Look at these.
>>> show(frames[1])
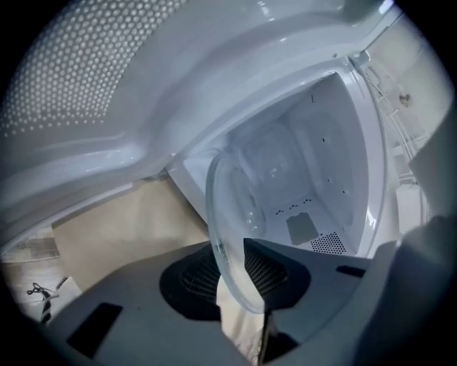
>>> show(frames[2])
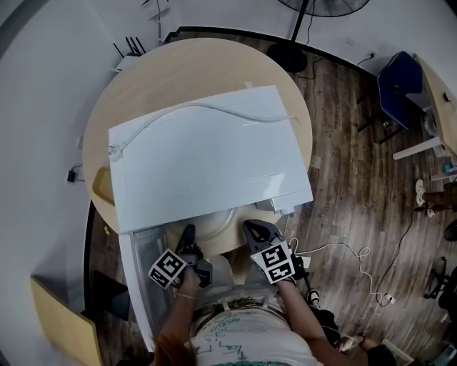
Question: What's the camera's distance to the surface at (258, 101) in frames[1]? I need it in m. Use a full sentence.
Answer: The camera sees the surface at (258, 101) in frames[1] at a depth of 0.071 m.

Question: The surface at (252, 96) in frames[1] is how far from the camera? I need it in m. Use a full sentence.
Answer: From the look of it, the surface at (252, 96) in frames[1] is 0.065 m from the camera.

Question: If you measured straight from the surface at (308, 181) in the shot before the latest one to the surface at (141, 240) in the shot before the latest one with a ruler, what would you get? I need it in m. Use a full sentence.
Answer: The direct distance between the surface at (308, 181) in the shot before the latest one and the surface at (141, 240) in the shot before the latest one works out to 0.424 m.

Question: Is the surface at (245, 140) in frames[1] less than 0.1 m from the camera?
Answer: No

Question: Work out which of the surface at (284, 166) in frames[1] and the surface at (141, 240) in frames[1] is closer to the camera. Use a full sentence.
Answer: For the surface at (284, 166) in frames[1] versus the surface at (141, 240) in frames[1], closer to the camera is the surface at (141, 240) in frames[1].

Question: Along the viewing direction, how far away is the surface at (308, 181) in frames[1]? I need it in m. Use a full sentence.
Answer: The camera is separated from the surface at (308, 181) in frames[1] by 0.314 m.

